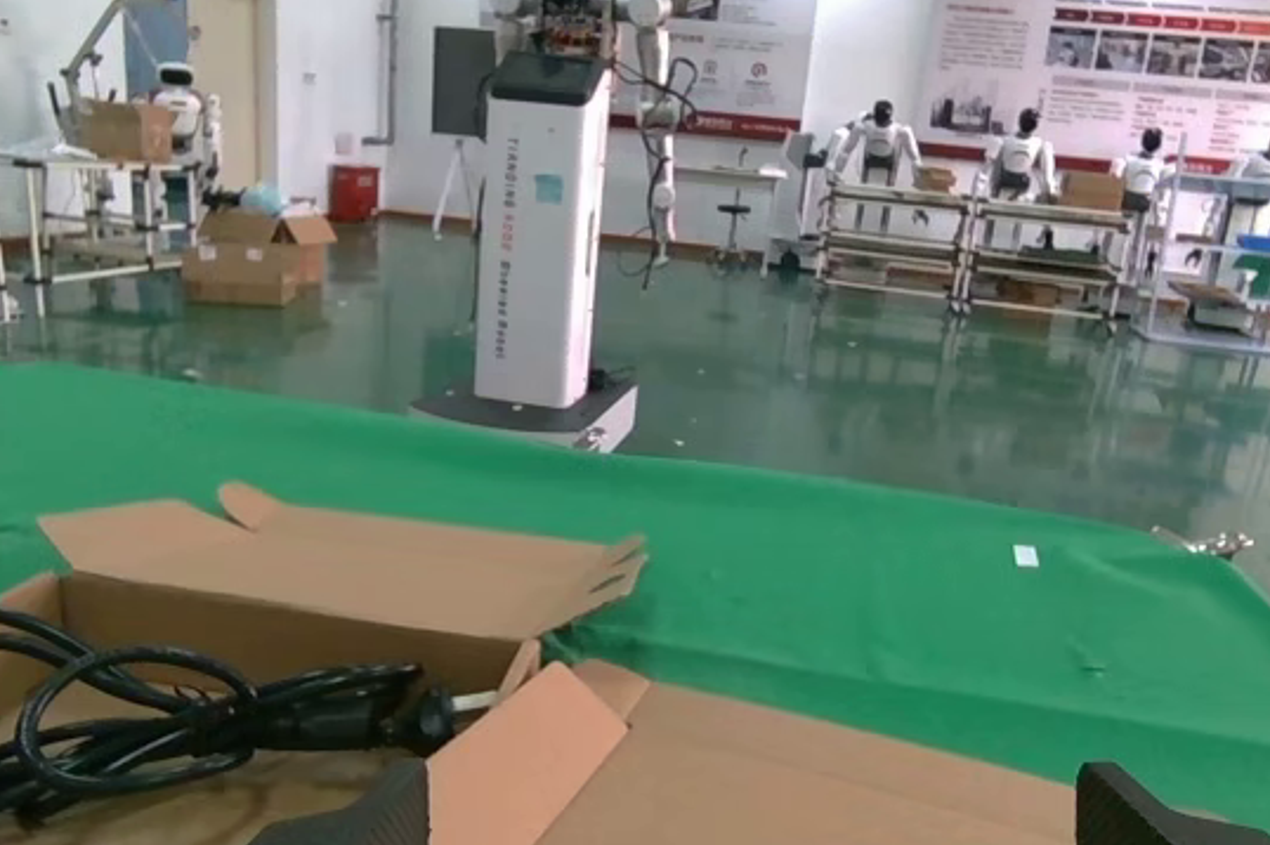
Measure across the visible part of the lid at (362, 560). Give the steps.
Actual size ≈ 32.3 cm
Endpoints: (44, 517), (621, 596)
Size in the image = √((621 - 44)² + (596 - 517)²) = 582 px
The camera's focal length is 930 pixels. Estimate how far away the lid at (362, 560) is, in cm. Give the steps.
Depth = focal length · actual size / size in the image = 930 · 32.3 / 582 = 51.6 cm
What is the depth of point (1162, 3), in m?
5.87
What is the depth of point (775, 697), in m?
0.49
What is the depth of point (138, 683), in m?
0.39
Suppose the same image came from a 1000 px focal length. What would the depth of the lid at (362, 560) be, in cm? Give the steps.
Depth = focal length · actual size / size in the image = 1000 · 32.3 / 582 = 55.5 cm
